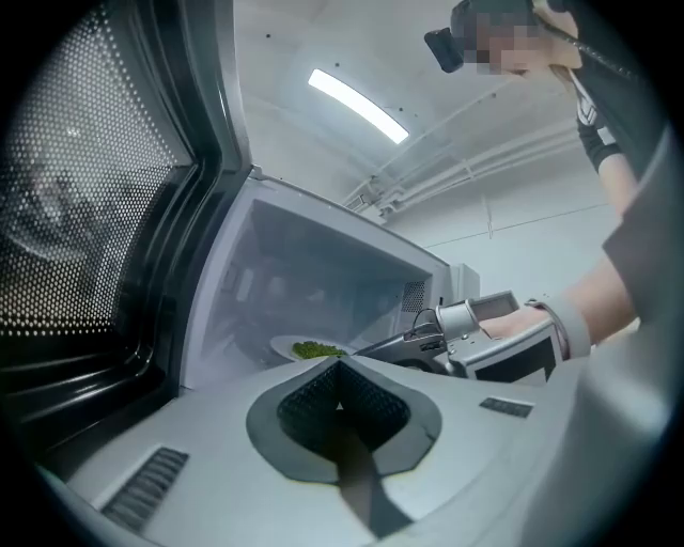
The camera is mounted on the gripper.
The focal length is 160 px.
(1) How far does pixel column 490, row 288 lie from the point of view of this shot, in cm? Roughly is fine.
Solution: 137
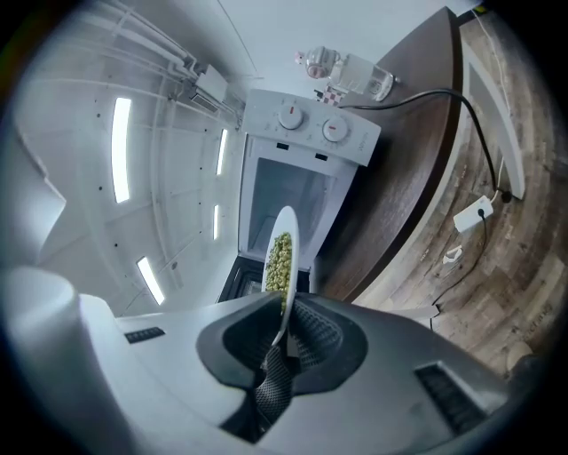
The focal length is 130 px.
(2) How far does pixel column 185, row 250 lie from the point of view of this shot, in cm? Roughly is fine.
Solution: 338
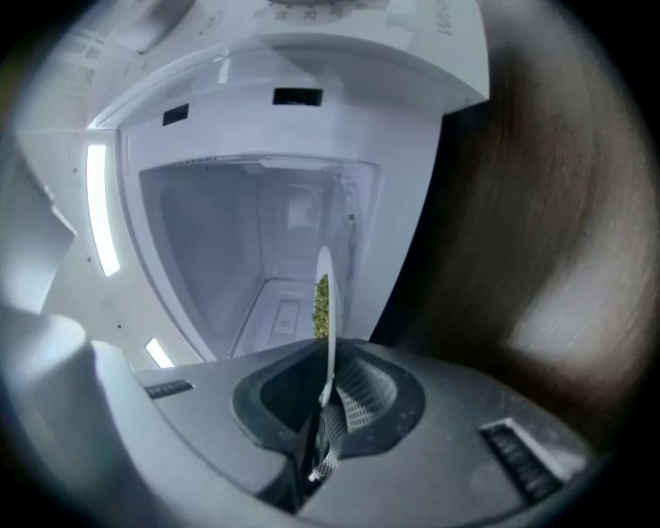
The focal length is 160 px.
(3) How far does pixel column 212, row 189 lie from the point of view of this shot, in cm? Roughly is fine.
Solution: 16
